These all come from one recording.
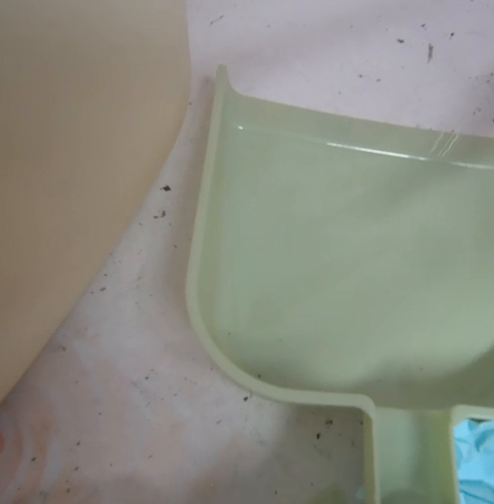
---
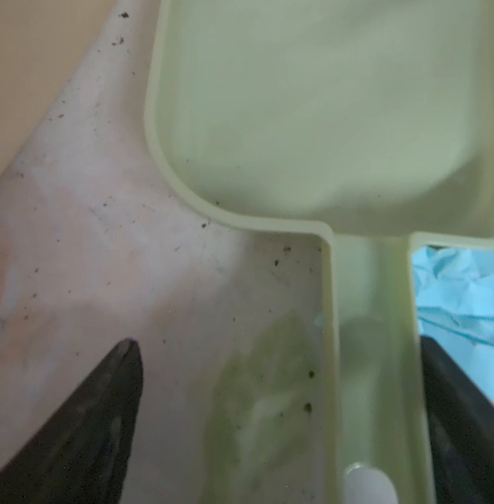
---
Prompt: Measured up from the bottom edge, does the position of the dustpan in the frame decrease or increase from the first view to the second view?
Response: increase

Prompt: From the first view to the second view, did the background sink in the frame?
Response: no

